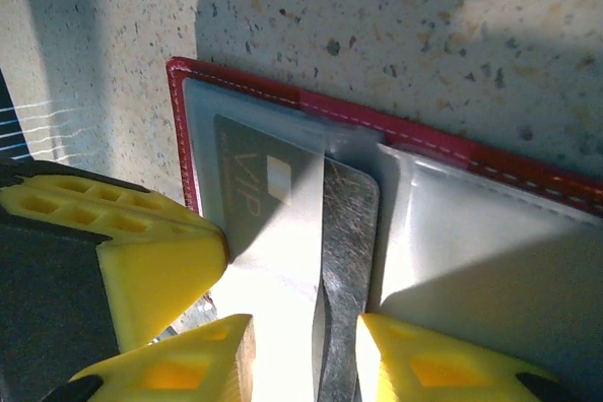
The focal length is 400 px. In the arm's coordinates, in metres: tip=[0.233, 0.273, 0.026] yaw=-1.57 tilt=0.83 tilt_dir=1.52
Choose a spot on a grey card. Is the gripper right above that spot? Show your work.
Grey card: at (270, 179)
Spot straight below the gripper: (343, 306)
Offset right in the image ≈ -0.025 m
Offset up in the image ≈ 0.029 m
Image right, in the arm's axes = (cos(yaw), sin(yaw)) = (cos(-1.57), sin(-1.57)) = (0.001, -1.000)
Image up, in the arm's axes = (-sin(yaw), cos(yaw)) = (1.000, 0.001)
Move = offset right × image right + offset up × image up = -0.025 × (0.001, -1.000) + 0.029 × (1.000, 0.001) = (0.029, 0.025) m
New position = tip + move = (0.233, 0.273) + (0.029, 0.025) = (0.262, 0.298) m
Length of the move = √(0.029² + 0.025²) = 0.038 m
Lined up (within 0.02 m)? 0.038 ≥ 0.02, so no
